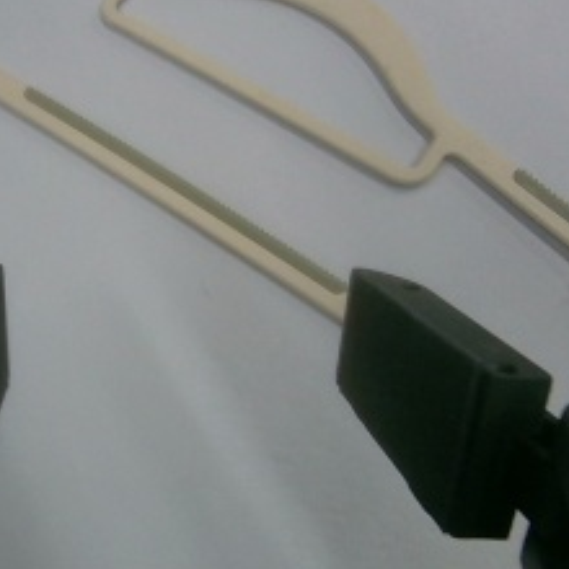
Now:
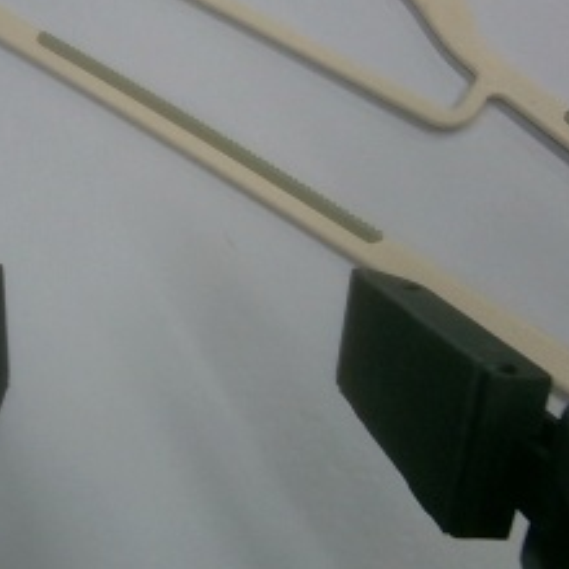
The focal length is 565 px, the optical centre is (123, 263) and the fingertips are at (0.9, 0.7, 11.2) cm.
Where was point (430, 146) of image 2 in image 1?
[392, 201]
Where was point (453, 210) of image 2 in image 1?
[413, 262]
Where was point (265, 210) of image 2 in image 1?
[234, 256]
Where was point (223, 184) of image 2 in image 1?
[195, 231]
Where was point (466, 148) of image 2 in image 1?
[425, 204]
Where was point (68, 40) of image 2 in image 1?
[53, 95]
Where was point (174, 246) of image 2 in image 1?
[150, 287]
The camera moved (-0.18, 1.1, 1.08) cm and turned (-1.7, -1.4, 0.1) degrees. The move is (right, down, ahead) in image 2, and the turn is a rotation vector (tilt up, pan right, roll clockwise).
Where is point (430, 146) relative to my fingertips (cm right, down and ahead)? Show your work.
Match in image 1: (392, 201)
Lens distortion: small
With the camera's turn undone = (392, 201) rotated by (1.7, 1.4, -0.1) degrees = (410, 183)
Disparity in y = 183 - 146 = 37 px
Pixels from centre = 183 - 263 = -80 px
Depth = (focal length · move down - pixels from centre · move ahead) / disparity = (565 · 1.1 - (-80) · 1.08) / 37 = (621.5 - (-86.4)) / 37 = 707.9 / 37 = 19.1 cm
Right of the camera = (x - centre x) · depth / focal length = (430 - 123) · 19.1 / 565 = 10.4 cm
Down from the camera = (y - centre y) · depth / focal length = (146 - 263) · 19.1 / 565 = -4.0 cm
Offset = (right, down, depth) - fingertips = (10.4, -4.0, 19.1) - (0.9, 0.7, 11.2) = (9.5, -4.7, 7.9) cm
Would closing now pinch that exact spot? no
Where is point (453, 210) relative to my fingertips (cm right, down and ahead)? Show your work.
Match in image 1: (413, 262)
Lens distortion: small
With the camera's turn undone = (413, 262) rotated by (1.7, 1.4, -0.1) degrees = (431, 245)
Disparity in y = 245 - 210 = 35 px
Pixels from centre = 245 - 263 = -18 px
Depth = (focal length · move down - pixels from centre · move ahead) / disparity = (565 · 1.1 - (-18) · 1.08) / 35 = (621.5 - (-19.44)) / 35 = 640.94 / 35 = 18.3 cm
Right of the camera = (x - centre x) · depth / focal length = (453 - 123) · 18.3 / 565 = 10.7 cm
Down from the camera = (y - centre y) · depth / focal length = (210 - 263) · 18.3 / 565 = -1.7 cm
Offset = (right, down, depth) - fingertips = (10.7, -1.7, 18.3) - (0.9, 0.7, 11.2) = (9.8, -2.4, 7.1) cm
Would closing now pinch that exact spot? no
